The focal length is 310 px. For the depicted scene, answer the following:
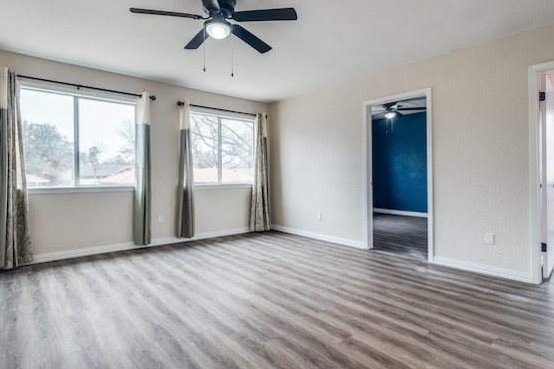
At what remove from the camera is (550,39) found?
297cm

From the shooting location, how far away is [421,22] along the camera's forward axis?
291 centimetres

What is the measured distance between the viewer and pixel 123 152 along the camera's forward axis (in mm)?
4550

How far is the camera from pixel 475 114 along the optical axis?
3.47 metres

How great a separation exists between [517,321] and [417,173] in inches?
237

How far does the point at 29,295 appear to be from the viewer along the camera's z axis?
9.30 feet

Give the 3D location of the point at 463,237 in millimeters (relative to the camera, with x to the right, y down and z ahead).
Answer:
(2145, 603, 3613)

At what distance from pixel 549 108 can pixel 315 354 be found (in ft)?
11.6

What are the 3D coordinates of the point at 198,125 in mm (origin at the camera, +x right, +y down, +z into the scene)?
(-1389, -1037, 5340)

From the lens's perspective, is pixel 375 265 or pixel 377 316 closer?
pixel 377 316

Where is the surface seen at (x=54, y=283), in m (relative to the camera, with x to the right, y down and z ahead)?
(-2.28, 1.01, 3.14)

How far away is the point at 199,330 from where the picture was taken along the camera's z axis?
223 cm

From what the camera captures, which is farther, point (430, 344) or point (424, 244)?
point (424, 244)

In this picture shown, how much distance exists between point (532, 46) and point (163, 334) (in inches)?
166

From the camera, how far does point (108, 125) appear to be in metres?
4.41

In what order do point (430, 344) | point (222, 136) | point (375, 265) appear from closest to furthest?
point (430, 344) → point (375, 265) → point (222, 136)

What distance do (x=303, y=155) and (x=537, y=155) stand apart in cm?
326

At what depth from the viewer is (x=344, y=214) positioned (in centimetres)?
492

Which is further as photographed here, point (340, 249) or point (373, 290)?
point (340, 249)

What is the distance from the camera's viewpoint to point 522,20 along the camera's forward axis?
2886mm

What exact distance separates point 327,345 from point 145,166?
3605 mm

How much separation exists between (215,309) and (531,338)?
2261mm

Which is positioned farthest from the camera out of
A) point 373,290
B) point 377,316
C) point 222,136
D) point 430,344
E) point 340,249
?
point 222,136
